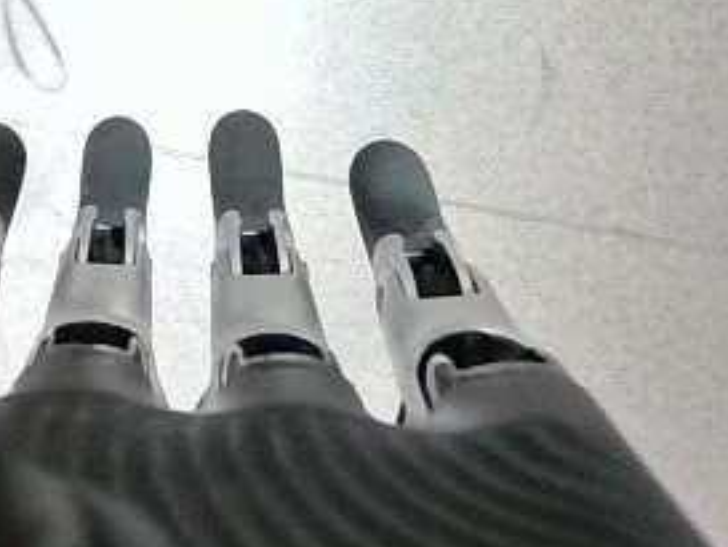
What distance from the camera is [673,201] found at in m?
0.61

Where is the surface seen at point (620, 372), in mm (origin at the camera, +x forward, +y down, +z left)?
(635, 62, -164)

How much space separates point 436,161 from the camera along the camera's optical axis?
563 millimetres

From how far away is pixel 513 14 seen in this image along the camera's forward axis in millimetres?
549

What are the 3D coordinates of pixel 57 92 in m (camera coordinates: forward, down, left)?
(0.476, -0.115, 0.191)

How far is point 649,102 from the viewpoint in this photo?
1.925ft

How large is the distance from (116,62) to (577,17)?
0.979 feet

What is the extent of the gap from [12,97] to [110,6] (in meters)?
0.09

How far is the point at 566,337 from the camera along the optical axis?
61.9cm

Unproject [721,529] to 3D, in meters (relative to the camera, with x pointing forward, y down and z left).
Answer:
(0.681, 0.171, -0.233)

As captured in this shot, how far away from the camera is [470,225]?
1.910ft

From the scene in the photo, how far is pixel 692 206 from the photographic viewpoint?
0.61m

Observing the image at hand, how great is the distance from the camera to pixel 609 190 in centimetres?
59.7

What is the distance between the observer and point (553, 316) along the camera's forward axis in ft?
2.02

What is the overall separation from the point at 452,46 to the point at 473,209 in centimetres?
11.0
